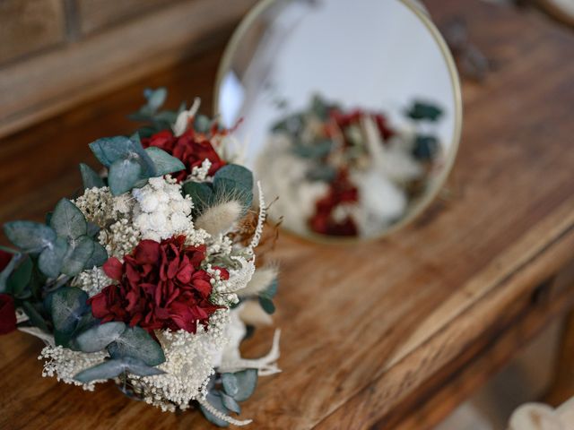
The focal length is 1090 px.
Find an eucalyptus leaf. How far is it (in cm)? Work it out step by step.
Location: (116, 370)
Endpoints: (73, 377), (164, 372)
Size in pixels = sqrt((164 - 73)**2 + (377 - 372)**2) = 91 px
Physical size ~ 5.7 cm
Distance = focal length * physical size / size in pixels = 1090 * 5.7 / 91 = 68.3 cm
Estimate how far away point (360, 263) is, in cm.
93.6
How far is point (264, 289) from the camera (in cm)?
75.9
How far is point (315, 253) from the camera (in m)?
0.943
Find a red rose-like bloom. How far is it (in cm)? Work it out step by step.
Location: (157, 288)
Endpoints: (89, 300), (227, 277)
Size in pixels = sqrt((227 - 89)**2 + (300 - 277)**2) = 140 px
Physical size ~ 8.7 cm
Distance = focal length * physical size / size in pixels = 1090 * 8.7 / 140 = 67.7 cm
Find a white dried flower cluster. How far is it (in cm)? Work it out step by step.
Location: (185, 365)
Endpoints: (152, 404), (228, 311)
Size in pixels = sqrt((228 - 152)**2 + (404 - 311)**2) = 120 px
Physical size ~ 7.8 cm
Distance = focal length * physical size / size in pixels = 1090 * 7.8 / 120 = 70.8 cm
